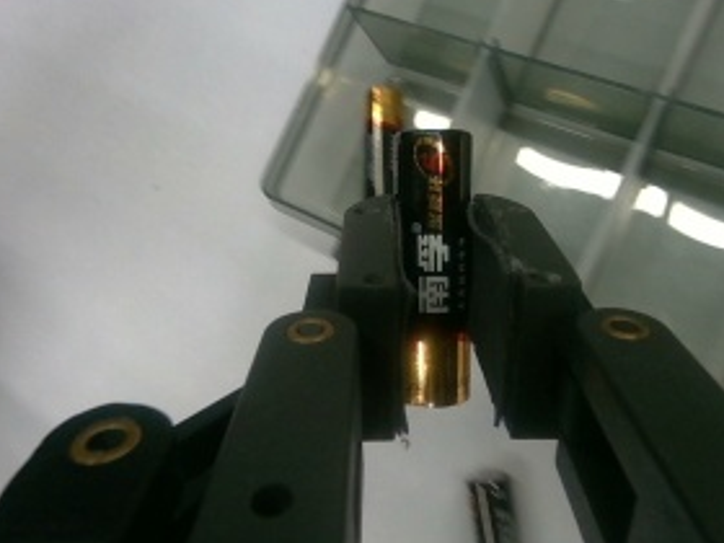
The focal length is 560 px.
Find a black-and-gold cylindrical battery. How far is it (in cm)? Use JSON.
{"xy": [433, 159], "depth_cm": 10.5}
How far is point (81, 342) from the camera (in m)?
0.243
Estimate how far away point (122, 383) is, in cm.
23.2
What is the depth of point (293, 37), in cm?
23.0
